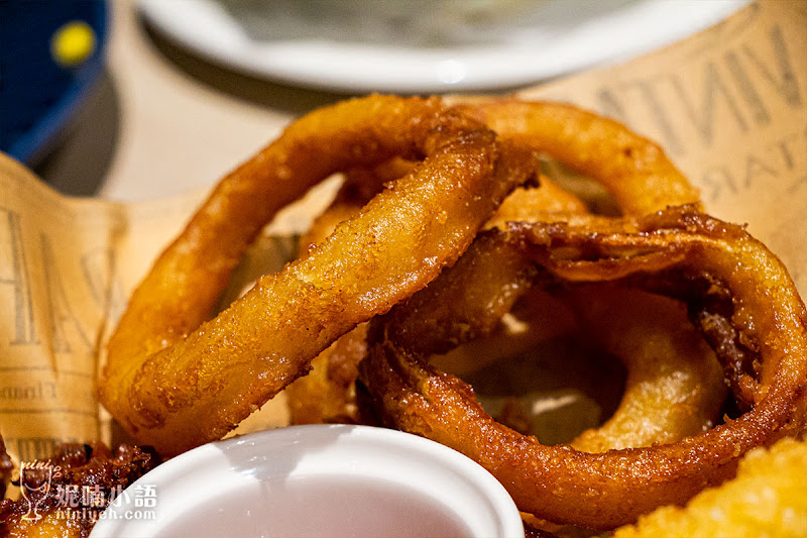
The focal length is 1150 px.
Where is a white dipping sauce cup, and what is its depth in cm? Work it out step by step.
Pixel: (315, 489)
Endpoints: (106, 510), (502, 489)
Apparent span = √((502 − 106)² + (510 − 489)²) = 397 px
True span ≈ 5.9 cm
Distance = focal length × true span ÷ apparent span = 1150 × 5.9 ÷ 397 = 17.1 cm
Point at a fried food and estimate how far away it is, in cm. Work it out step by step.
Pixel: (314, 290)
Endpoints: (111, 411), (483, 126)
Apparent span = √((483 − 111)² + (411 − 126)²) = 469 px
True span ≈ 7.5 cm
Distance = focal length × true span ÷ apparent span = 1150 × 7.5 ÷ 469 = 18.4 cm
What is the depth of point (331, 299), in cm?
17.3
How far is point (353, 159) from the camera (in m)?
0.23
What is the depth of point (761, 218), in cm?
22.3
